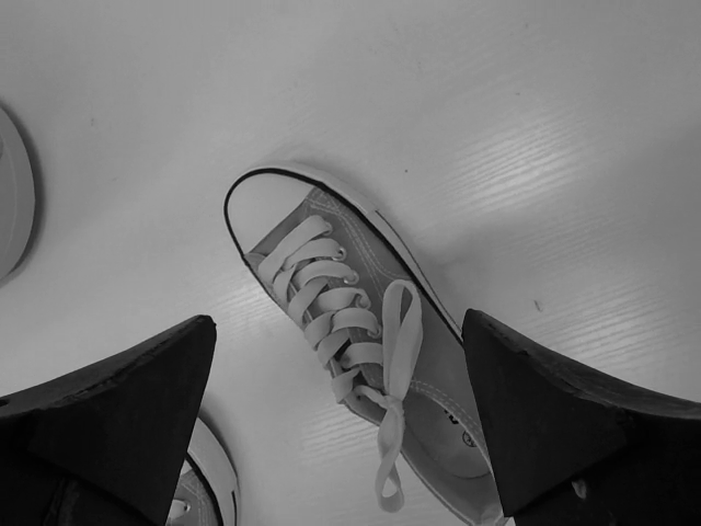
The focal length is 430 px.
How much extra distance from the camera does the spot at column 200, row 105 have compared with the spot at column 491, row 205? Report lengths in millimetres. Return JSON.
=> {"value_mm": 53}
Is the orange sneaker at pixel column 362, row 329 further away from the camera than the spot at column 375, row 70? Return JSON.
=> {"value": false}
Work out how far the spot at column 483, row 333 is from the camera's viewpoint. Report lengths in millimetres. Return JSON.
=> {"value_mm": 126}
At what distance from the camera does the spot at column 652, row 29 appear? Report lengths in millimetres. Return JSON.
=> {"value_mm": 229}
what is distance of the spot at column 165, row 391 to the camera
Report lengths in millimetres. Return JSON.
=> {"value_mm": 110}
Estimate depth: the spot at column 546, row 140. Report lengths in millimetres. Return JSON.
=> {"value_mm": 251}
